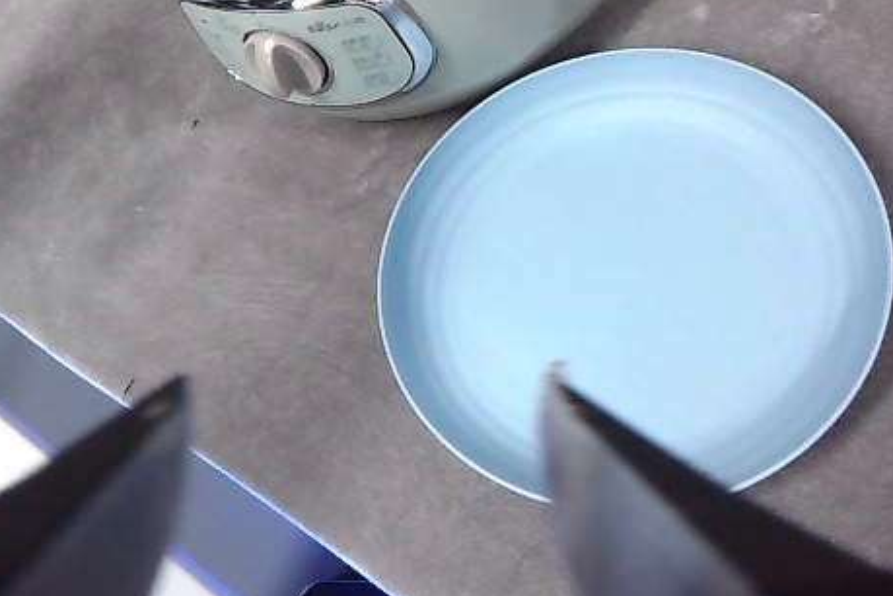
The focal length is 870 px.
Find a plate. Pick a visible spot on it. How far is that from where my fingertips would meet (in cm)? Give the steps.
Where the fingertips would meet: pixel (367, 398), depth ≈ 13.4 cm
Plate: pixel (652, 221), depth ≈ 37.5 cm
Forward = object depth - fingertip depth = 37.5 - 13.4 = 24.1 cm
Right of the fingertips ≈ 12.2 cm
Down from the fingertips ≈ -2.9 cm
Distance = sqrt(forward^2 + right^2 + down^2) = sqrt(24.1^2 + 12.2^2 + (-2.9)^2) = 27.2 cm
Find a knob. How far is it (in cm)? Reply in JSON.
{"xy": [288, 67], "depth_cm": 38.7}
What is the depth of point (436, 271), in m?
0.405
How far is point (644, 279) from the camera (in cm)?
36.6
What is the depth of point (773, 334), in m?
0.336
